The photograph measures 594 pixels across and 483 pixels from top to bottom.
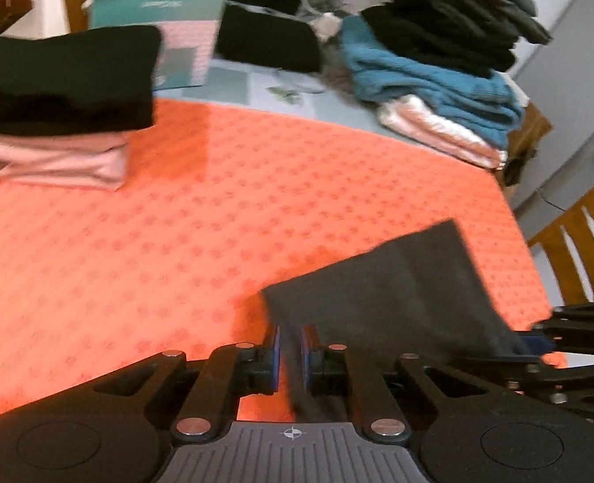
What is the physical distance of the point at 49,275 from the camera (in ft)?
0.707

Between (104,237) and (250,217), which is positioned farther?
(250,217)

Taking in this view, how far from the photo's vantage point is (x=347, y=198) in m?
0.383

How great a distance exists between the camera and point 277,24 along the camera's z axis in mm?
484

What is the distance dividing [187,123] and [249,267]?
0.200 meters

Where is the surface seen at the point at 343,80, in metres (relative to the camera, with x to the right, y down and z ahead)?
(0.086, -0.298, 0.557)

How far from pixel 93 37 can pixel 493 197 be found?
658mm

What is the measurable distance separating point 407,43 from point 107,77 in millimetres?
432

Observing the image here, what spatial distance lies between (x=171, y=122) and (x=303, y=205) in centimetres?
18.6

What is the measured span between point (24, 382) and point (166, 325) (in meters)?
0.129

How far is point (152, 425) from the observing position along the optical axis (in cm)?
5.6

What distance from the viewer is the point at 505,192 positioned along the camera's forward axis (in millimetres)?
836

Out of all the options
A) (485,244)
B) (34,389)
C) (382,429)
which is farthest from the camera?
(485,244)

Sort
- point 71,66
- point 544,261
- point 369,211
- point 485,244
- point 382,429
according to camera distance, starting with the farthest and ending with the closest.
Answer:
point 544,261
point 485,244
point 369,211
point 71,66
point 382,429

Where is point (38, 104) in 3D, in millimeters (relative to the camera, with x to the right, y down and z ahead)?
(-214, -116, 193)

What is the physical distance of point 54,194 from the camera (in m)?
0.253

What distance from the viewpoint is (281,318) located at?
0.251 meters

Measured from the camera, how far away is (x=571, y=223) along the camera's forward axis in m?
0.844

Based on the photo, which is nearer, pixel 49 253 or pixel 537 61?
pixel 49 253

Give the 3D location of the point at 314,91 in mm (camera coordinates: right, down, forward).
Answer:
(28, -245, 501)

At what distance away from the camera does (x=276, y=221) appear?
32.7 cm

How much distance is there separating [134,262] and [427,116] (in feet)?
1.526

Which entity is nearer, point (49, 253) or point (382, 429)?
point (382, 429)
